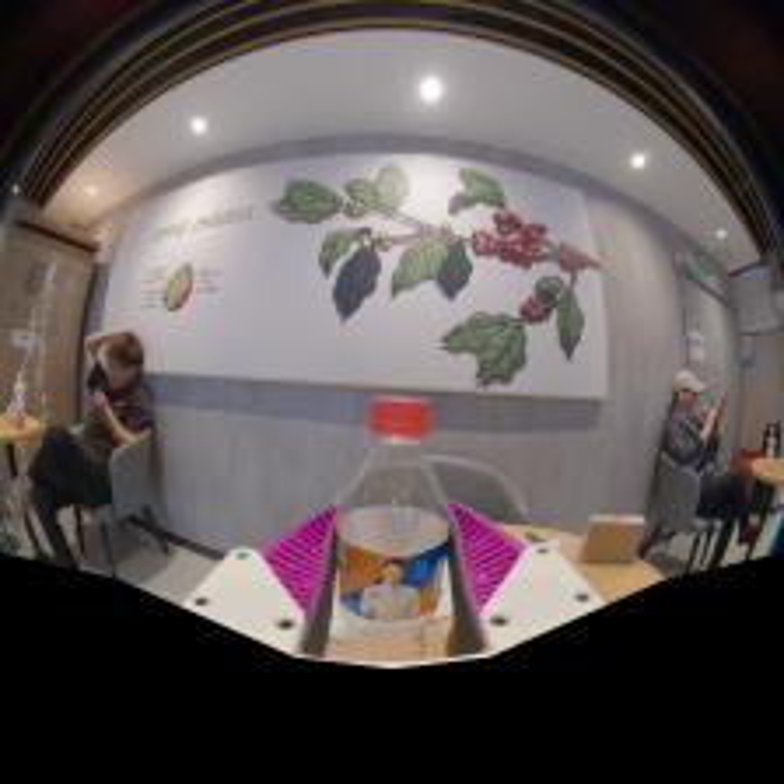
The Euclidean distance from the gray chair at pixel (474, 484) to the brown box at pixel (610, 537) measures 76.9 cm.
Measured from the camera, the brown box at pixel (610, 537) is 33.4 cm away.
